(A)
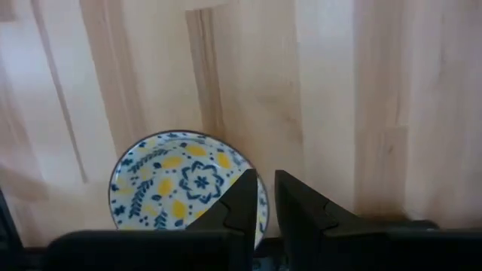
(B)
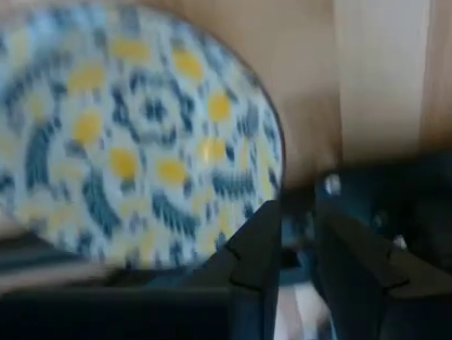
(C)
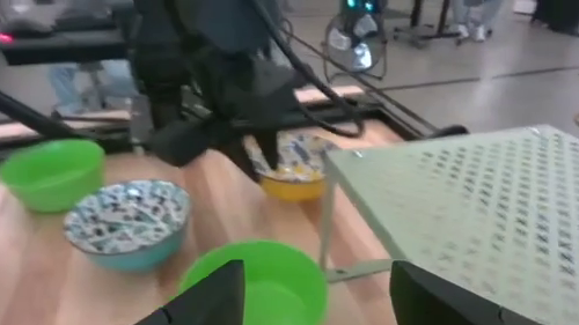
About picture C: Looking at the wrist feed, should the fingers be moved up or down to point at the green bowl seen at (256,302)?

down

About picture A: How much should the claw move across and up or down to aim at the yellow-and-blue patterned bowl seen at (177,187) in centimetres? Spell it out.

seven centimetres to the left, six centimetres down

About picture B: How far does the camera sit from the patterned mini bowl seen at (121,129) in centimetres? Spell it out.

seventeen centimetres

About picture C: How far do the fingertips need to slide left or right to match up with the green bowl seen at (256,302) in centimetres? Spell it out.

three centimetres to the left

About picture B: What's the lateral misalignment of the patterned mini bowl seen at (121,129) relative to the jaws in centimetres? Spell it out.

eight centimetres to the left

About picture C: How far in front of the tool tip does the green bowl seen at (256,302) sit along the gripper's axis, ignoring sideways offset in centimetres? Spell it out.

twenty centimetres

